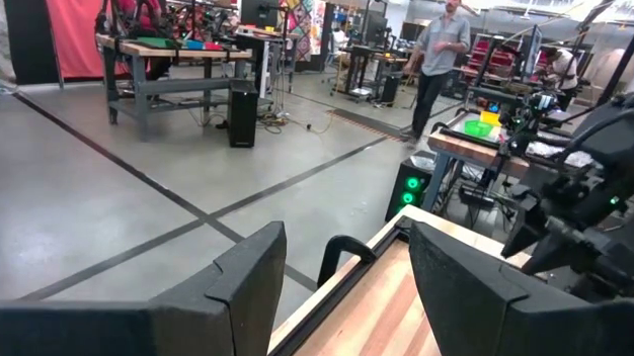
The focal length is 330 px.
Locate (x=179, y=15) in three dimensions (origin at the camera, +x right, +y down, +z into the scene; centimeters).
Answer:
(-145.1, -172.0, 348.4)

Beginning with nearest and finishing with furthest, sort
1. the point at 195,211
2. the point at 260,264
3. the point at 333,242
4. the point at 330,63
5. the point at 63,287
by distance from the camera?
the point at 260,264 → the point at 333,242 → the point at 63,287 → the point at 195,211 → the point at 330,63

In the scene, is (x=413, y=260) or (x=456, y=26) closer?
(x=413, y=260)

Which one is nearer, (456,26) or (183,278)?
(183,278)

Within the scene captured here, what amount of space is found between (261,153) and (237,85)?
2.743 feet

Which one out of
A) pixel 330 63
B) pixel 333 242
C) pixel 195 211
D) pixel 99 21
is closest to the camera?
pixel 333 242

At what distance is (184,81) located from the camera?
3493 millimetres

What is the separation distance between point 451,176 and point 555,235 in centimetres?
235.3

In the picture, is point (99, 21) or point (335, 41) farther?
point (335, 41)

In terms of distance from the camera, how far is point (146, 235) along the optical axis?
1.97 metres

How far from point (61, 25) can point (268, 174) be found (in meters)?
3.33

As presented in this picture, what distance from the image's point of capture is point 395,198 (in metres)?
2.39

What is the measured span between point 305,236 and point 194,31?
2.59m

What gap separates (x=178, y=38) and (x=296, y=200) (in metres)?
2.14

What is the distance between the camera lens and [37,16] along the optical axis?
12.374 feet

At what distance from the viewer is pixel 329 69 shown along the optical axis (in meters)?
6.83

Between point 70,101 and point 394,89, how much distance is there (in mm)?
4838

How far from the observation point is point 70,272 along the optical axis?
5.314ft

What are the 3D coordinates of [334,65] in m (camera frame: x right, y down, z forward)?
(0.371, -2.326, 6.785)

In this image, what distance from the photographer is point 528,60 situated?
2688 millimetres

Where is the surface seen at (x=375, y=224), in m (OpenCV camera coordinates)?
(0.446, 0.353, 2.495)

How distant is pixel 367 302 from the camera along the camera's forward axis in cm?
55.3

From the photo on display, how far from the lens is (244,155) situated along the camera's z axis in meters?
3.30
